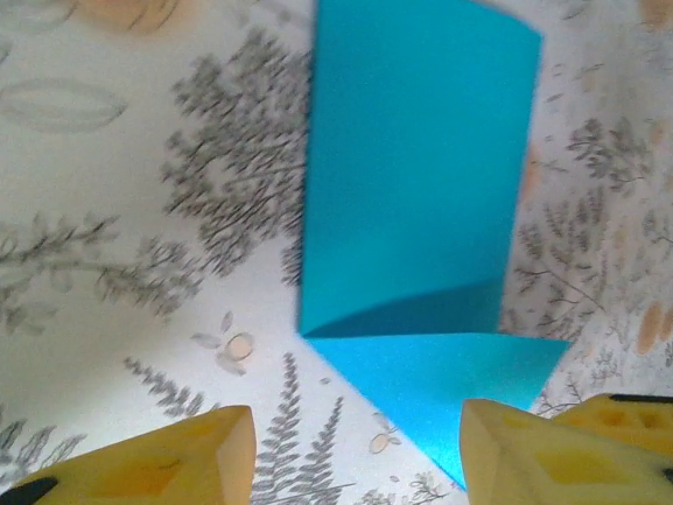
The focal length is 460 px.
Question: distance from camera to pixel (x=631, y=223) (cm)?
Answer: Close to 26.0 centimeters.

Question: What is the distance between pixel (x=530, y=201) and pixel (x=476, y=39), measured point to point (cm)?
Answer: 7.3 centimeters

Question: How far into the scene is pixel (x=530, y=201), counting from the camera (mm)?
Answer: Looks like 191 millimeters.

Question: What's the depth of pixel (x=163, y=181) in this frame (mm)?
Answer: It's about 102 millimeters away.

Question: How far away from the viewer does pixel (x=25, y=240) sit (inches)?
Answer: It's roughly 3.5 inches from the lens.

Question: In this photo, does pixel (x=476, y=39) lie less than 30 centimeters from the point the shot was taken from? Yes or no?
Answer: yes

